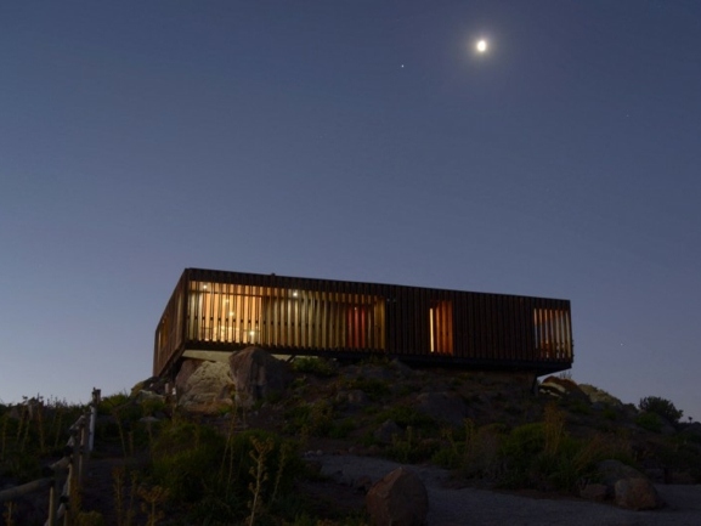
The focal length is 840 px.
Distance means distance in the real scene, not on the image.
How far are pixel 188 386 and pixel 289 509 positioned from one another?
1668cm

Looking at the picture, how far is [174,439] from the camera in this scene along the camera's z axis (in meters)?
10.8

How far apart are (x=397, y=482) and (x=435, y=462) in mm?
4828

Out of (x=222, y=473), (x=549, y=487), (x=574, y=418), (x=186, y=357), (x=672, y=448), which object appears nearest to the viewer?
(x=222, y=473)

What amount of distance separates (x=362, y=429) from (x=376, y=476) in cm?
655

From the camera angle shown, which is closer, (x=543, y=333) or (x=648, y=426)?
(x=648, y=426)

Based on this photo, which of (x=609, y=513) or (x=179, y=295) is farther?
(x=179, y=295)

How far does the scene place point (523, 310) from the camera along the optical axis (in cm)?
3122

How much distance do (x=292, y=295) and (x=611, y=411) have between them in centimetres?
1064

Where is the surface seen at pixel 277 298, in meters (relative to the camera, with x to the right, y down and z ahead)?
(-2.38, 1.16, 27.67)

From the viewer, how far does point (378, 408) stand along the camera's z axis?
68.0 feet

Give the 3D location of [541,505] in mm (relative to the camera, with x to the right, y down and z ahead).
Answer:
(2358, 3005, 10396)

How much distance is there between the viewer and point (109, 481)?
9.97 meters

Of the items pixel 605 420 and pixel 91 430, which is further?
pixel 605 420

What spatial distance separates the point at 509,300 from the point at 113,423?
17829 millimetres

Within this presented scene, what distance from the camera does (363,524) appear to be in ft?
27.8

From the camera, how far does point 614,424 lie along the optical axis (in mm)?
22998

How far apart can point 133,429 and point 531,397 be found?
13552 mm

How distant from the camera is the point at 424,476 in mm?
12732

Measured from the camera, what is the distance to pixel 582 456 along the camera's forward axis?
11.8 metres

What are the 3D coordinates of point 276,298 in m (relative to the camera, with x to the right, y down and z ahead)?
(-2.42, 1.16, 27.66)

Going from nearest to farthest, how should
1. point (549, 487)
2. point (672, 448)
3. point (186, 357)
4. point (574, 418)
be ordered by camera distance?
1. point (549, 487)
2. point (672, 448)
3. point (574, 418)
4. point (186, 357)

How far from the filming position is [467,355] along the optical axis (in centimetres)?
2988
